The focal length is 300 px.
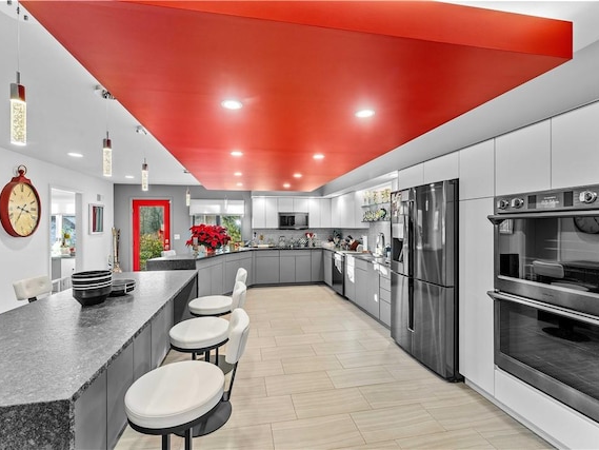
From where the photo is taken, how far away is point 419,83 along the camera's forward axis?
163 cm

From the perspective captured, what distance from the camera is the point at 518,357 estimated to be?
2.30 metres

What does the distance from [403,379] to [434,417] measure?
0.57 m

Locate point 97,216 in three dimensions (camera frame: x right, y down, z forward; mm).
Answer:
(-4590, -193, 6681)

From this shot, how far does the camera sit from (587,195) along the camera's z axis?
1.81m

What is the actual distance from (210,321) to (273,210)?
539 centimetres

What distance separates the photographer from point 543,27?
133 centimetres

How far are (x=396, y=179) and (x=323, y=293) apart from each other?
9.58 feet

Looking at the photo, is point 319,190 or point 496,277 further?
point 319,190

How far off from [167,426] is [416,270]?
9.05ft

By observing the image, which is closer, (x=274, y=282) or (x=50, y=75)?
(x=50, y=75)

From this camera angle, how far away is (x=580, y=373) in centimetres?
188

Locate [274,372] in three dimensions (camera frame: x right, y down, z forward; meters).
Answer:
(-0.26, 1.49, 3.04)

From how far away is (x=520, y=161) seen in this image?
2.32 metres

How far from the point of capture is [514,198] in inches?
91.3

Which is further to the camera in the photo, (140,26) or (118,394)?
(118,394)

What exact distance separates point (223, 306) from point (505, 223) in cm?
255

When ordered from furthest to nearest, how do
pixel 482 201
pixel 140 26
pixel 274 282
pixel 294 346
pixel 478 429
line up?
pixel 274 282
pixel 294 346
pixel 482 201
pixel 478 429
pixel 140 26

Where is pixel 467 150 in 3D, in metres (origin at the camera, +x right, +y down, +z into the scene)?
(1.56, -0.70, 2.84)

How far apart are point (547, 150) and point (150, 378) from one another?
2851 millimetres

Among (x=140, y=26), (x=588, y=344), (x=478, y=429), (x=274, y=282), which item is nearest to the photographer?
(x=140, y=26)

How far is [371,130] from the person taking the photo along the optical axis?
8.04 feet

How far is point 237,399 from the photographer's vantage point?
8.37 feet
